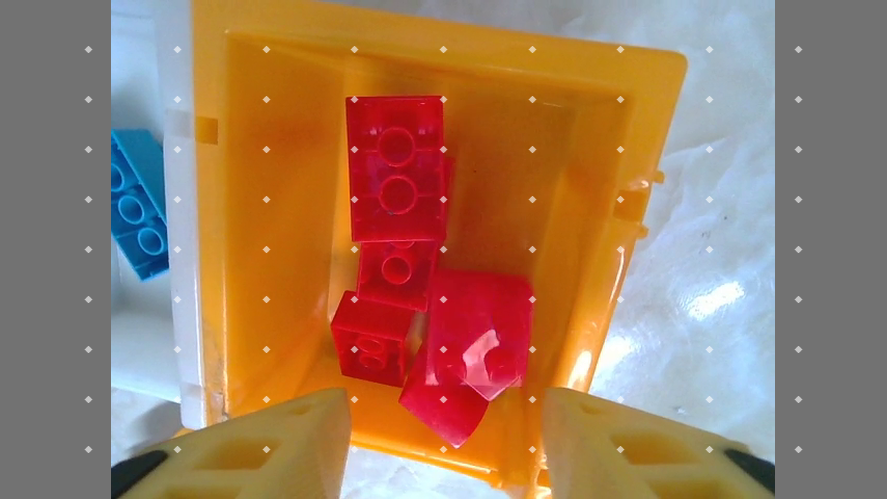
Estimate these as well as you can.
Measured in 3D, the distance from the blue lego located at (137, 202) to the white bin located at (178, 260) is 8.6 cm.
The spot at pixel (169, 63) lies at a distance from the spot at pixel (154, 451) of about 9.6 cm.
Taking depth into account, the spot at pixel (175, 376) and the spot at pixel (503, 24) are 21.6 cm apart.
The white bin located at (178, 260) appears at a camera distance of 12.5 cm.
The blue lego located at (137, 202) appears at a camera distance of 18.4 cm.
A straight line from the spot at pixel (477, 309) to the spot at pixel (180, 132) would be 11.0 cm long.
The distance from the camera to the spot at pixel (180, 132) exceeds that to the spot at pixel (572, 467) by 3.7 cm.
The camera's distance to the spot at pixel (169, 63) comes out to 10.7 cm.
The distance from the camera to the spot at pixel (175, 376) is 19.3 cm.
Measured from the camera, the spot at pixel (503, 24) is 16.3 cm away.
